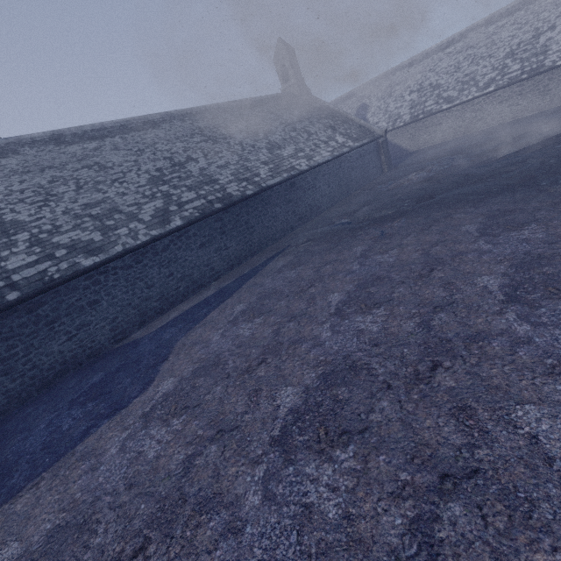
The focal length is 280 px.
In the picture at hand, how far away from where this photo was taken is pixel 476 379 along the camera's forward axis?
393cm

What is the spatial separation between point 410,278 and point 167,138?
15.6 m

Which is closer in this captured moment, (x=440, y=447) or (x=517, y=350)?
(x=440, y=447)

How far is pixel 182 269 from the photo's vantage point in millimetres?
11945

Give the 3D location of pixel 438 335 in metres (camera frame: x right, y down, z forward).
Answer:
(2.78, 0.96, 4.93)

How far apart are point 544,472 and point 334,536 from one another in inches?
86.4

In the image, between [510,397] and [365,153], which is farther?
[365,153]

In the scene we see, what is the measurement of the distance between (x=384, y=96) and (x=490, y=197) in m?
29.8

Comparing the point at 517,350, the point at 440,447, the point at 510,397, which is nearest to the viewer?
the point at 440,447

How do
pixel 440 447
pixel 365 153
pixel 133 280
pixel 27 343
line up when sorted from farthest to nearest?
pixel 365 153, pixel 133 280, pixel 27 343, pixel 440 447

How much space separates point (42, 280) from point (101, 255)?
1802 mm

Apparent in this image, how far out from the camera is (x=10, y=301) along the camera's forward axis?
818 centimetres

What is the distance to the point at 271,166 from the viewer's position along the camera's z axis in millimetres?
16250

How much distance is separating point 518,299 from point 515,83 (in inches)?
1138

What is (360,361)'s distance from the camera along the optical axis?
5.05 metres

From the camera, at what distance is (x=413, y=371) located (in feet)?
14.6

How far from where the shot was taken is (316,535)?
2.99 metres

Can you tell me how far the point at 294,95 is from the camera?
81.5 ft

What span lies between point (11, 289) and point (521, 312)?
41.7 ft

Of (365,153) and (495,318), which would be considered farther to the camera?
(365,153)

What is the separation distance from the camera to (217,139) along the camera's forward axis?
17.0 meters

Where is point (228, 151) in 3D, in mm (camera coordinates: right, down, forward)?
(-3030, -7512, 16297)

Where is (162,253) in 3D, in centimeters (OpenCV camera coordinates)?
(-477, -108, 1136)
